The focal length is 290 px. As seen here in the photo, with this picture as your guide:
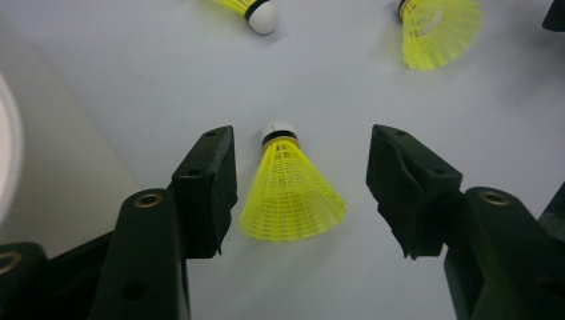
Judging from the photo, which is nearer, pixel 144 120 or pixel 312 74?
pixel 144 120

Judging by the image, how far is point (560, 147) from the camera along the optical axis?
258 millimetres

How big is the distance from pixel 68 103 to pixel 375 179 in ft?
0.758

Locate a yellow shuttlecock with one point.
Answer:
(287,194)

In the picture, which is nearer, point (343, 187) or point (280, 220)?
point (280, 220)

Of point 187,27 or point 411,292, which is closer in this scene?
point 411,292

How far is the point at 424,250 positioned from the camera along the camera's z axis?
83 millimetres

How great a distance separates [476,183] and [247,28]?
0.241 m

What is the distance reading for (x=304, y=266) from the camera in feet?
0.646

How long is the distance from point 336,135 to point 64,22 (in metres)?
0.252

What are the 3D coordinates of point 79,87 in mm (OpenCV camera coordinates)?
(-160, -57, 225)

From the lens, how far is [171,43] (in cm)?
25.2

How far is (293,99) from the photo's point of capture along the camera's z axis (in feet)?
0.804

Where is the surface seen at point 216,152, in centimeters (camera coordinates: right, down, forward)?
(-2.0, -0.2, 9.0)

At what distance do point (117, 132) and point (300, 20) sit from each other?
7.58 inches

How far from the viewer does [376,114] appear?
0.817ft

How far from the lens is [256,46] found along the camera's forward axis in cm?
26.2

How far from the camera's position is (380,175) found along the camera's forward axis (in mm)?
102
